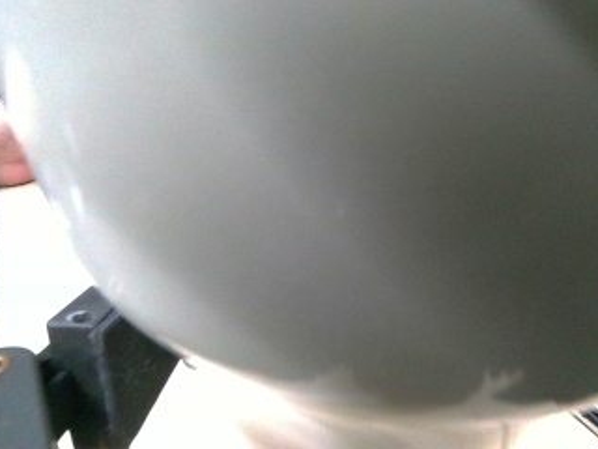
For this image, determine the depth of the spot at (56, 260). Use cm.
28.0
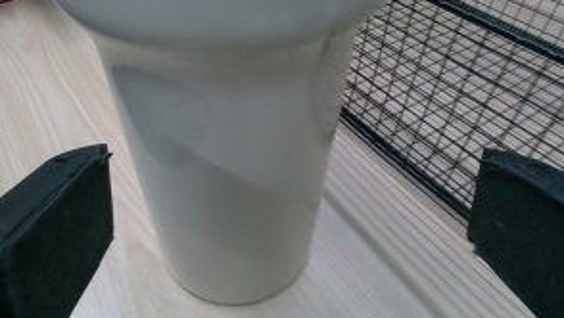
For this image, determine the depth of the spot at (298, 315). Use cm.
19.5
